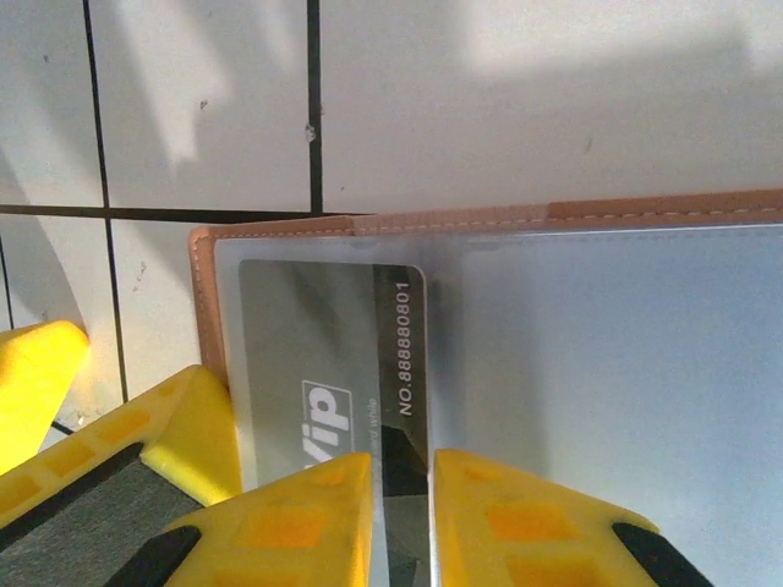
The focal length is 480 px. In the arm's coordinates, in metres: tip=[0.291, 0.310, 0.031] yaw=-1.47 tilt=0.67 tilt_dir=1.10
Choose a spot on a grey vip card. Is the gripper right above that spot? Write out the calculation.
Grey vip card: at (335, 347)
Spot straight below the gripper: (426, 458)
Gap right in the picture ~ -0.022 m
Gap up in the picture ~ 0.022 m
Picture right, in the arm's axes = (cos(yaw), sin(yaw)) = (cos(-1.47), sin(-1.47)) = (0.101, -0.995)
Picture up, in the arm's axes = (-sin(yaw), cos(yaw)) = (0.995, 0.101)
Move = gap right * picture right + gap up * picture up = -0.022 * (0.101, -0.995) + 0.022 * (0.995, 0.101) = (0.020, 0.024) m
Goal = tip + move = (0.291, 0.310) + (0.020, 0.024) = (0.311, 0.334) m
Distance to move = sqrt(0.020**2 + 0.024**2) = 0.031 m
Lined up (within 0.02 m)? 0.031 >= 0.02, so no
